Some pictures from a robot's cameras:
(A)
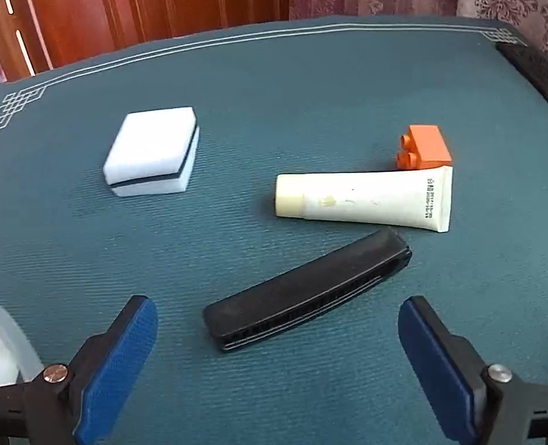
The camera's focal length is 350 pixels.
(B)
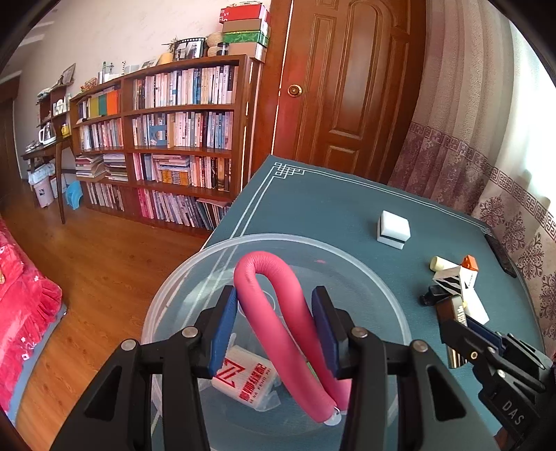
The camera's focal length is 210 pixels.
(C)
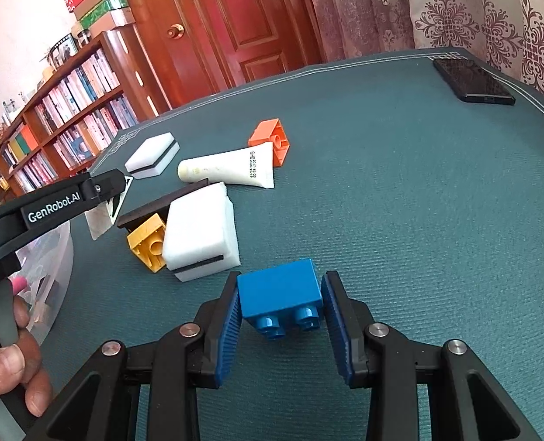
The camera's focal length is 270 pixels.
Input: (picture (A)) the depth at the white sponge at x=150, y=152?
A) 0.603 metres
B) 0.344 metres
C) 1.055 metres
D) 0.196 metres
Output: D
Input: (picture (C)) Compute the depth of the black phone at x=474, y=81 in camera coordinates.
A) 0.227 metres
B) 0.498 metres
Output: A
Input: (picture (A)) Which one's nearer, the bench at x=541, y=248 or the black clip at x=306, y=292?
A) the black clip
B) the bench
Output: A
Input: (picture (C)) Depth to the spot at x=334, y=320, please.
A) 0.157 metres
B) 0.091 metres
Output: B
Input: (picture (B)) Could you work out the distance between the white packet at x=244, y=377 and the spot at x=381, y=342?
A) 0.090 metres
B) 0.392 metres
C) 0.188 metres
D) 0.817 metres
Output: A
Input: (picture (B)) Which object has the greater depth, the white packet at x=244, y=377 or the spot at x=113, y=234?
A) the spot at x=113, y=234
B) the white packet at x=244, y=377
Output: A
